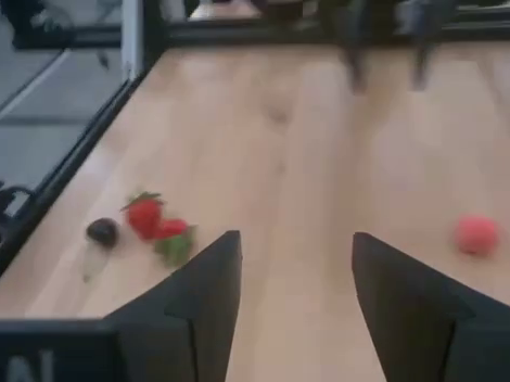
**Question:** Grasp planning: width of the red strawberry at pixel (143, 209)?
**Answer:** 2.9 cm

